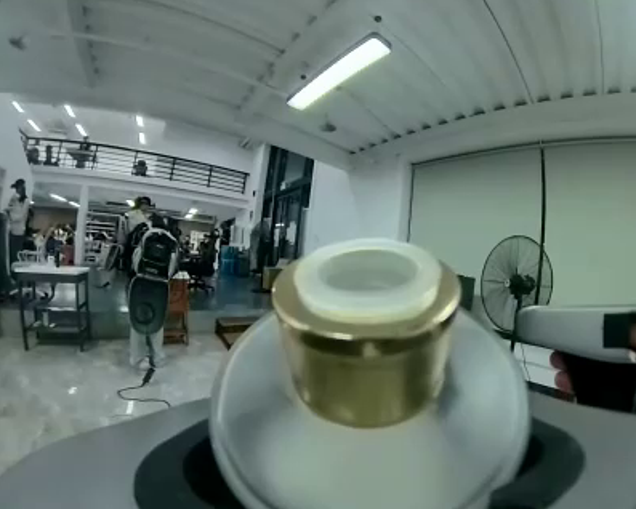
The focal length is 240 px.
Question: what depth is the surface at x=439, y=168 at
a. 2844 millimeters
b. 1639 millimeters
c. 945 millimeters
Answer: a

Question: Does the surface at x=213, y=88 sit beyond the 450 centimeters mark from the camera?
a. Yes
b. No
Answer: b

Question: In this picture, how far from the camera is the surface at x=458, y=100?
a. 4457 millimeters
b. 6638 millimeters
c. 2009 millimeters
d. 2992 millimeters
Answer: c

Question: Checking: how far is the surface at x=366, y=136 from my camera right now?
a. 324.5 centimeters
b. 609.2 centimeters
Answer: a

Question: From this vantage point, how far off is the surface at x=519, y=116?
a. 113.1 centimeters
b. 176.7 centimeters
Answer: b

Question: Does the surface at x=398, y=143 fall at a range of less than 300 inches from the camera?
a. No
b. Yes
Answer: b

